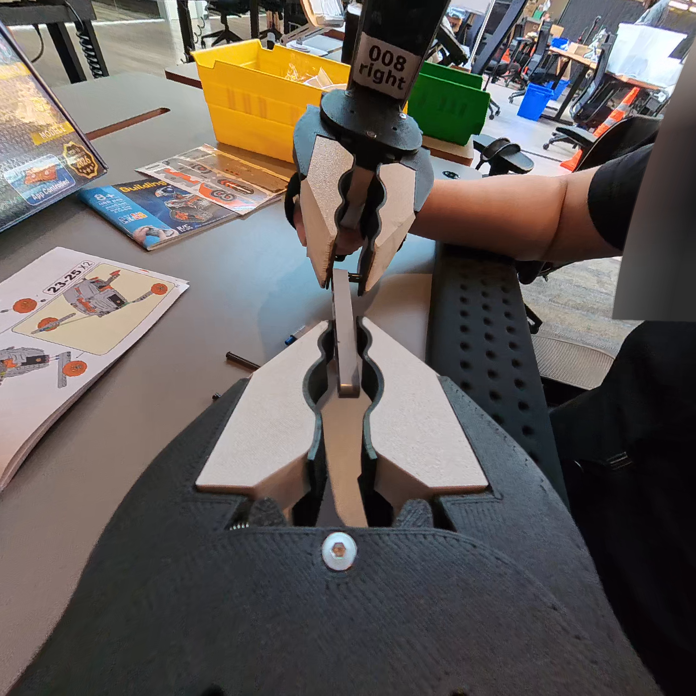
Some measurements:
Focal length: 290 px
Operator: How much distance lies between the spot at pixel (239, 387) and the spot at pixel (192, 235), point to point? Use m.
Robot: 0.295 m
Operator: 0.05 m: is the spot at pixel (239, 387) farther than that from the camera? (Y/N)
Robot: Y
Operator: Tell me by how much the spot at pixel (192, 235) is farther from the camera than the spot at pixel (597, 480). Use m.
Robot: 0.087 m
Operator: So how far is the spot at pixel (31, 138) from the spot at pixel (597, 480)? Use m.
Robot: 0.559 m
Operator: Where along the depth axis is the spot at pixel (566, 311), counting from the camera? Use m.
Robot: 1.653 m
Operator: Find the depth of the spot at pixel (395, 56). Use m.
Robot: 0.181 m
